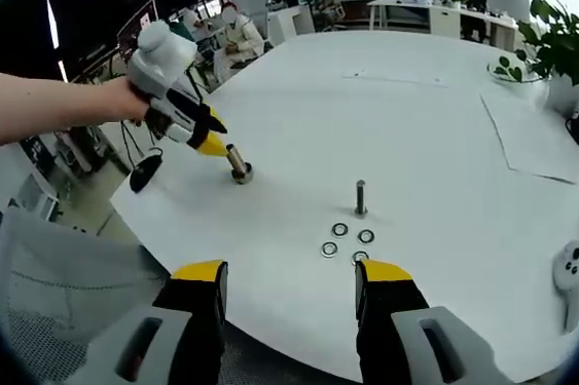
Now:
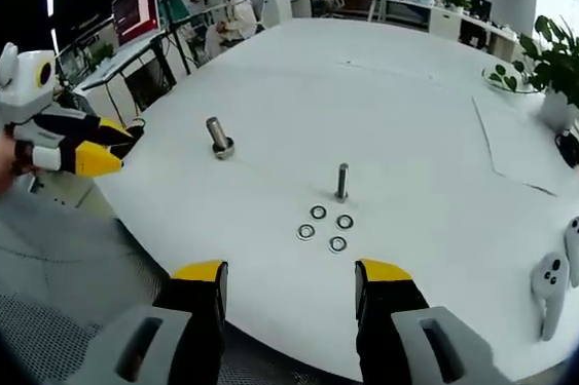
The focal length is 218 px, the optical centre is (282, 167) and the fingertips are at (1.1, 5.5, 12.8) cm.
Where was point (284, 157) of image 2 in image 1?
[302, 178]
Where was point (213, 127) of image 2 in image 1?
[231, 154]
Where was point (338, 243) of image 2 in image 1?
[361, 257]
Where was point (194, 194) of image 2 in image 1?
[217, 220]
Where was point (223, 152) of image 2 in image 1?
[243, 178]
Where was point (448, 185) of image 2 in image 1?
[464, 188]
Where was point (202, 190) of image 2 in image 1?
[224, 216]
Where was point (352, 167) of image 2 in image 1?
[369, 182]
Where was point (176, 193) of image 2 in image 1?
[199, 220]
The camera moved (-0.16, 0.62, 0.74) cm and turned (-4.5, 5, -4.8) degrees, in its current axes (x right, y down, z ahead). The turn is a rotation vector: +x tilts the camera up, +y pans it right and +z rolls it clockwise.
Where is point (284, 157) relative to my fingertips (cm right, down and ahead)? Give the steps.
Match in image 1: (302, 178)
Lens distortion: small
With the camera's turn undone = (302, 178) rotated by (4.5, -5, 4.8) degrees = (283, 162)
Shift in y = 162 − 157 = 5 px, too small to triangulate
Estimated depth ≈ 31.8 cm
Right of the camera = (x − centre x) × depth ÷ focal length = (284 − 282) × 31.8 ÷ 218 = 0.3 cm
Down from the camera = (y − centre y) × depth ÷ focal length = (157 − 167) × 31.8 ÷ 218 = -1.5 cm
From the fingertips = (right, down, depth) − fingertips = (0.3, -1.5, 31.8) − (1.1, 5.5, 12.8) = (-0.8, -7.0, 19.0) cm
Between the fingers? no
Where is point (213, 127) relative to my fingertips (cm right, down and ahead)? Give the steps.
Match in image 1: (231, 154)
Lens distortion: small
With the camera's turn undone = (231, 154) rotated by (4.5, -5, 4.8) degrees = (212, 131)
Shift in y = 131 − 127 = 4 px, too small to triangulate
Estimated depth ≈ 29.9 cm
Right of the camera ≈ -9.9 cm
Down from the camera ≈ -5.8 cm
From the fingertips = (right, down, depth) − fingertips = (-9.9, -5.8, 29.9) − (1.1, 5.5, 12.8) = (-11.0, -11.3, 17.1) cm
Between the fingers? no
